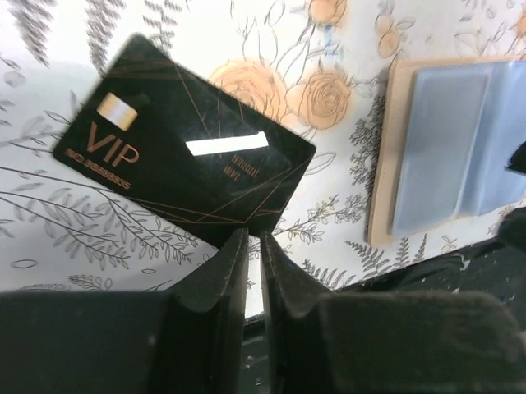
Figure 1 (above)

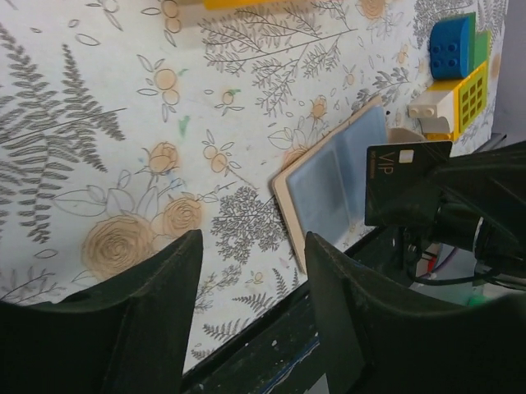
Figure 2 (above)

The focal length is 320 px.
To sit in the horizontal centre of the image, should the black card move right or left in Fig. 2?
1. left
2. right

1

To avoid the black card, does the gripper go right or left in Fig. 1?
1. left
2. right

2

